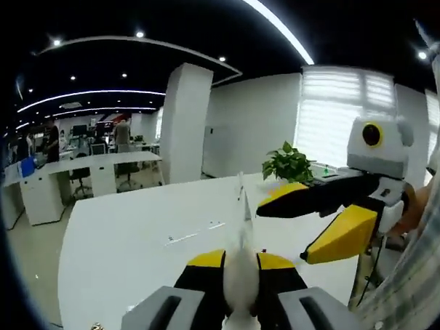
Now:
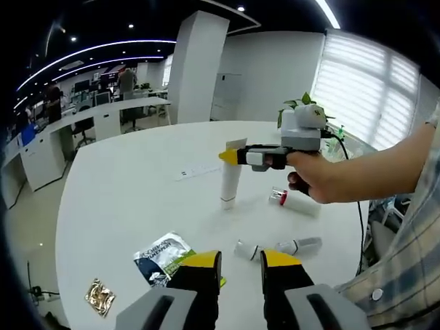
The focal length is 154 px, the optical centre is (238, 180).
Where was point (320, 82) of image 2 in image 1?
[302, 123]
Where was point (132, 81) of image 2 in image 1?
[126, 133]
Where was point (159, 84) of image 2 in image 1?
[152, 136]
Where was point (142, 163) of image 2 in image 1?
[135, 225]
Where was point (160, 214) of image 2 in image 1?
[151, 274]
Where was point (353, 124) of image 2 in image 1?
[336, 157]
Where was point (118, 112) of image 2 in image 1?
[112, 166]
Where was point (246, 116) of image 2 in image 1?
[236, 168]
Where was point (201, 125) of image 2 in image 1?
[190, 185]
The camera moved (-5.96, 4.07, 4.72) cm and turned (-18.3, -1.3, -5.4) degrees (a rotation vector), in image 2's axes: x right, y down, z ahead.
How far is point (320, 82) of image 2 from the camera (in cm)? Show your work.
In image 1: (302, 123)
Lens distortion: too large to triangulate
Depth by eye ≈ 174.0 cm
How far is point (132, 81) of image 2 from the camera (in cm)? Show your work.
In image 1: (126, 133)
Lens distortion: too large to triangulate
Depth by eye ≈ 211.0 cm
